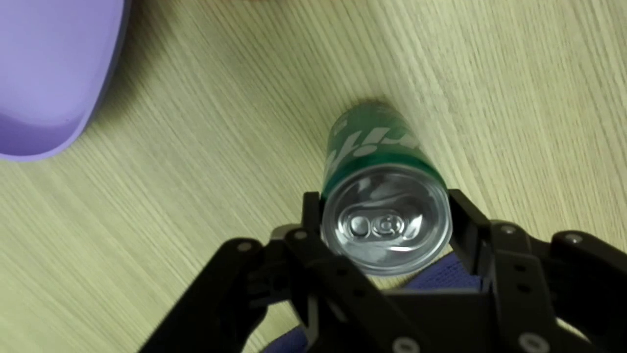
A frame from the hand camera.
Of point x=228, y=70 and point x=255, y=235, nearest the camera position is point x=228, y=70.
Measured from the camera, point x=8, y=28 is 231 millimeters away.
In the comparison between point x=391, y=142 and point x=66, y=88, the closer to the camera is point x=391, y=142.
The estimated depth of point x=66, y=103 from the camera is 247 millimeters.
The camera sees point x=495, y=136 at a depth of 241 millimeters.
